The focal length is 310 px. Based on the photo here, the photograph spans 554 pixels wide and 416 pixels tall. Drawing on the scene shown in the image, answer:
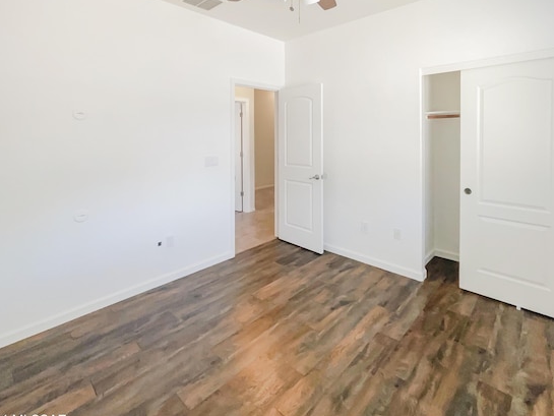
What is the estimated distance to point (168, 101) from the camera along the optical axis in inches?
124

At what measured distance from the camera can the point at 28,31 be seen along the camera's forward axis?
2339 millimetres

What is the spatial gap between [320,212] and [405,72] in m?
1.80

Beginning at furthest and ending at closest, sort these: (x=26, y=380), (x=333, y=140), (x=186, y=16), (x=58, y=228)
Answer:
(x=333, y=140) → (x=186, y=16) → (x=58, y=228) → (x=26, y=380)

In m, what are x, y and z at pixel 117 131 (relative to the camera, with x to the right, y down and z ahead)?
(-1.41, -0.68, 2.84)

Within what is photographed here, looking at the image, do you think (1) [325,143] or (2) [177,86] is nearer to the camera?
(2) [177,86]

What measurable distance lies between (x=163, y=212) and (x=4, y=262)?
1241mm

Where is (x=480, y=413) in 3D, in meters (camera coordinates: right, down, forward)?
(1.08, 1.08, 1.65)

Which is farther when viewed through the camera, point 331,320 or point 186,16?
point 186,16

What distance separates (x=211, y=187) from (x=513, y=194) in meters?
2.94

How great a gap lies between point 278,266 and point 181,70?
7.68ft

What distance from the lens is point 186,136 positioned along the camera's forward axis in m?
3.33

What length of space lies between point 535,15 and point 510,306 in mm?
2347

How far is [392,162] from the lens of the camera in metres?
3.26

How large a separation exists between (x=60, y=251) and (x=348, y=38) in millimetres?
3507

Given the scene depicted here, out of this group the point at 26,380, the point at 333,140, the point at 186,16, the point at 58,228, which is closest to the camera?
the point at 26,380

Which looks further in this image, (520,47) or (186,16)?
(186,16)

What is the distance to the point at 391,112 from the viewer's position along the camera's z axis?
3.19 meters

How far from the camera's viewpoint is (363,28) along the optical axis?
10.9ft

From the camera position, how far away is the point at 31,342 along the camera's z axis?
247 centimetres

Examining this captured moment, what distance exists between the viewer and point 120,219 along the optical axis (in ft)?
9.70

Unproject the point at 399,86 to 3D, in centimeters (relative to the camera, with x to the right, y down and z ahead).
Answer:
(125, -123, 309)

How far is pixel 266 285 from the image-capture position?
126 inches
